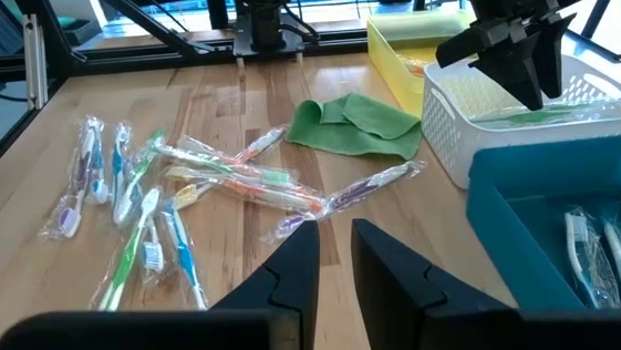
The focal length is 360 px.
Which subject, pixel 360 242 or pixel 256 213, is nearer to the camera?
pixel 360 242

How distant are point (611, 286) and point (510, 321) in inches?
13.36

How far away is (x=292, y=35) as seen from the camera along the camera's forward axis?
661mm

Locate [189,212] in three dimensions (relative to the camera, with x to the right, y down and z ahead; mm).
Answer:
(-126, 39, 374)

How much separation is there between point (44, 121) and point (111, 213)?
0.261 m

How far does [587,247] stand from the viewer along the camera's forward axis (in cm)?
31.3

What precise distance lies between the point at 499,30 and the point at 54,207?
0.468 metres

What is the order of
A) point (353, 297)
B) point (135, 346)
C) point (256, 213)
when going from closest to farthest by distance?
point (135, 346) < point (353, 297) < point (256, 213)

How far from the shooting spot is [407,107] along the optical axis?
1.622ft

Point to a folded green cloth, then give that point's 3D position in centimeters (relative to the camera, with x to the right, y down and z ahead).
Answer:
[356,123], at (6.1, -6.7, 47.0)

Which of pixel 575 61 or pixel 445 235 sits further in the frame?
pixel 575 61

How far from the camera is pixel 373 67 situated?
0.618 m

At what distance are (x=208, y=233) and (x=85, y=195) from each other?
15.5 centimetres

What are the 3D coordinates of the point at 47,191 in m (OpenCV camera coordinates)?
(-0.300, 0.018, 0.401)

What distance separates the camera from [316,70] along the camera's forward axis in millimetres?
617

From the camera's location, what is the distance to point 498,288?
30.0 centimetres

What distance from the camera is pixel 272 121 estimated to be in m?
0.500

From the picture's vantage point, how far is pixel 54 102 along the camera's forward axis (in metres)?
0.555
